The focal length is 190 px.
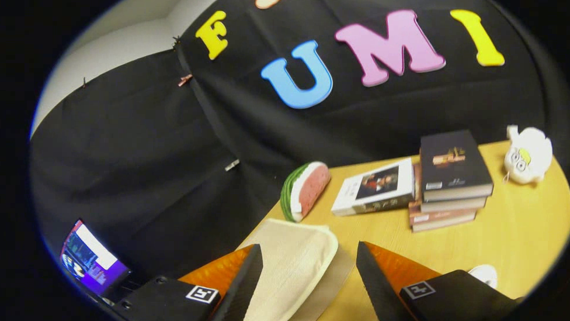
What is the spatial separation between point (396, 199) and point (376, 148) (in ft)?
1.408

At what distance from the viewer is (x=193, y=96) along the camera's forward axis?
1.246 metres

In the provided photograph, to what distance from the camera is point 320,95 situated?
32.22 inches

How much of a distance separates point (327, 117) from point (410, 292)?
0.875 m

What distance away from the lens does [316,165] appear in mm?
765

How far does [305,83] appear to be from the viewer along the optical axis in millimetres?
825

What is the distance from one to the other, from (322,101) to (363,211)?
58.5cm

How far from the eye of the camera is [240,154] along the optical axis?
4.200 ft

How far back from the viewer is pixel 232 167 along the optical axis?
1.280 meters

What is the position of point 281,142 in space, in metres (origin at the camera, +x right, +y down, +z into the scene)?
(-0.022, -0.114, 1.053)

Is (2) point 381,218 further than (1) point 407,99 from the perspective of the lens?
No

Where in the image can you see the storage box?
(290, 269)

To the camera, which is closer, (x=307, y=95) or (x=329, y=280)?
(x=329, y=280)

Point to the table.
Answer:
(521, 231)

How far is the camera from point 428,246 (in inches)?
11.76

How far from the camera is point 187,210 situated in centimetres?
101.3

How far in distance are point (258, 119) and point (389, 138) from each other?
0.690 meters

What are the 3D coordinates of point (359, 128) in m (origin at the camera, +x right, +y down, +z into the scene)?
(0.328, -0.168, 0.799)

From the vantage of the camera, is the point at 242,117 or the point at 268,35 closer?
the point at 268,35

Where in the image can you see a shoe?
(485, 274)
